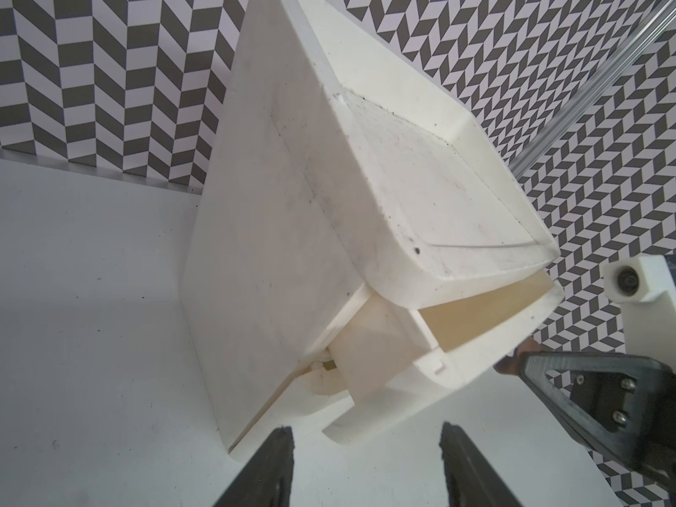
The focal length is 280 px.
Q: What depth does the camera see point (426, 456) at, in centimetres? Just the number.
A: 34.8
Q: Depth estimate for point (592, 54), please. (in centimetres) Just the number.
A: 59.5
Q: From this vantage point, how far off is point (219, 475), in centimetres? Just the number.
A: 23.5
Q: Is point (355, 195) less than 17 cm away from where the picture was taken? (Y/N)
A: Y.
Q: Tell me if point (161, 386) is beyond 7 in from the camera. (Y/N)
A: Y.
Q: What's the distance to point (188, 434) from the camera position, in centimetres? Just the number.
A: 24.3
